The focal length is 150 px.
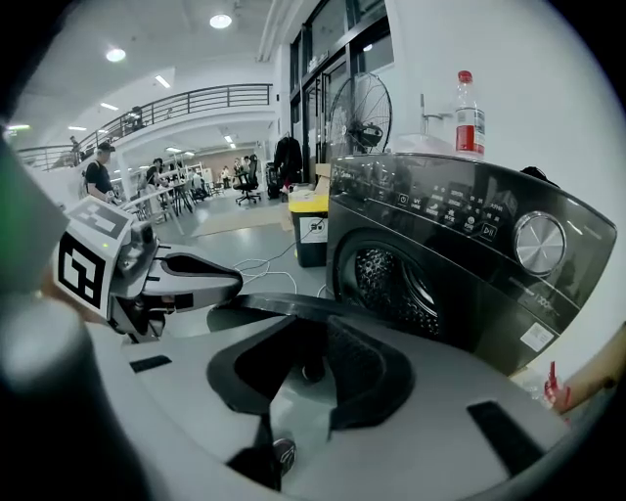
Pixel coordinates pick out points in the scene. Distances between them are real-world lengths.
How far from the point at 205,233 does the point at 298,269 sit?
1686 millimetres

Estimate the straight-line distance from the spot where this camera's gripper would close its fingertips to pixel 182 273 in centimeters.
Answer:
13.0

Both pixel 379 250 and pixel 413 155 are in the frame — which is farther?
pixel 379 250

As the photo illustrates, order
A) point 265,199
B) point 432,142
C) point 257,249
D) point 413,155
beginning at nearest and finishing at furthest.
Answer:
1. point 413,155
2. point 432,142
3. point 257,249
4. point 265,199

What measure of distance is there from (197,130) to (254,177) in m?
2.926

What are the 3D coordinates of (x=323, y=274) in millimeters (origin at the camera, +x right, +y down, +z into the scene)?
(70, 253, 1246)

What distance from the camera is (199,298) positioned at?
12.0cm

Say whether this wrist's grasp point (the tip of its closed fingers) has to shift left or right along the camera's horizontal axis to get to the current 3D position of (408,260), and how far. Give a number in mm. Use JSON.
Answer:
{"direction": "right", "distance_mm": 181}

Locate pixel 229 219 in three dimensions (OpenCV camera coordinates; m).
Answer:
(-1.546, -0.456, 2.431)

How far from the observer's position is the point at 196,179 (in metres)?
4.024

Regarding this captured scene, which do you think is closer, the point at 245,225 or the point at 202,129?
the point at 245,225

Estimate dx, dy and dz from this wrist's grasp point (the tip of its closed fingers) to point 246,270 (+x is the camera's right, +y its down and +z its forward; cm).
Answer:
(-61.3, 18.0, 115.8)

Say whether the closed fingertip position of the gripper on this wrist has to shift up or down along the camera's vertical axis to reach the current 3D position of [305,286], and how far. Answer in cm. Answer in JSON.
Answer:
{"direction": "down", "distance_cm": 26.9}

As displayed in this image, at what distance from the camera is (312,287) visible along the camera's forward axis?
1.120 meters

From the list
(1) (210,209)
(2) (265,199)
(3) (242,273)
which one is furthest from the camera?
(2) (265,199)

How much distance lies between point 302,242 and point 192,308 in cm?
106.3

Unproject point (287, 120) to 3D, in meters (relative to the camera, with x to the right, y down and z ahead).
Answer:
(-0.750, -3.320, 3.237)

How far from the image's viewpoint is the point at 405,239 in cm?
23.9

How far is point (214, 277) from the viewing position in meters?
0.139

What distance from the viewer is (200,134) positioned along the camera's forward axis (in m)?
3.535

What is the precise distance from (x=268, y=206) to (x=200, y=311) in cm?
259.9

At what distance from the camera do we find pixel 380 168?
0.833 ft

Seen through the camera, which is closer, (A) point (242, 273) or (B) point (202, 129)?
(A) point (242, 273)

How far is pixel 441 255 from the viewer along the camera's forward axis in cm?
18.0

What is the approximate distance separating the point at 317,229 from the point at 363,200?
79.9 centimetres

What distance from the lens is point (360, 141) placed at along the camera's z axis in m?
0.860

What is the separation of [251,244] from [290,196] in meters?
0.731
